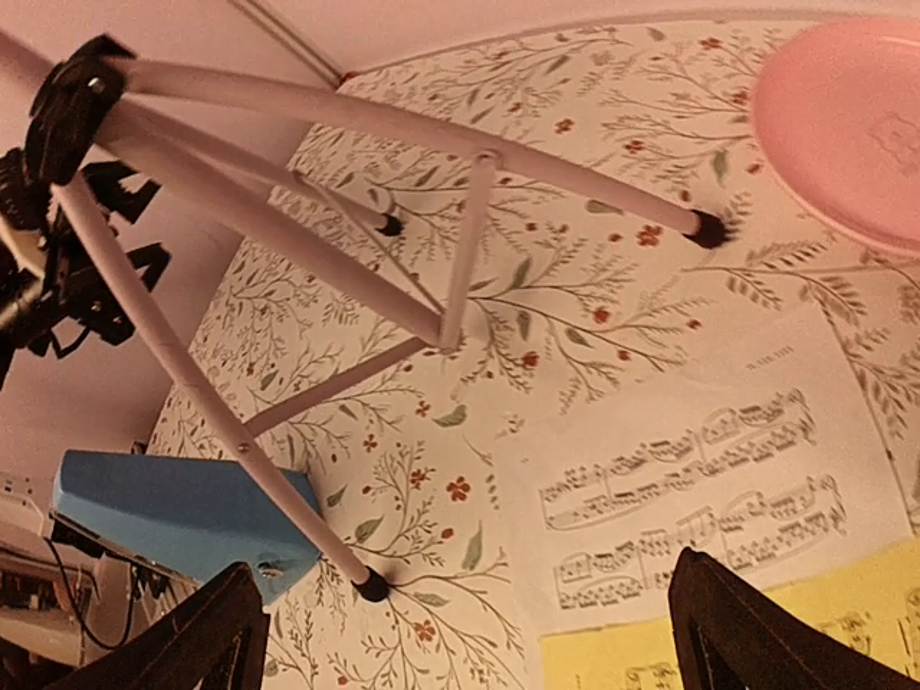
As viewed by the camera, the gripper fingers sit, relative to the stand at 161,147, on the right.
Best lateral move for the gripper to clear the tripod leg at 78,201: right.
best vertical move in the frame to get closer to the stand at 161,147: up
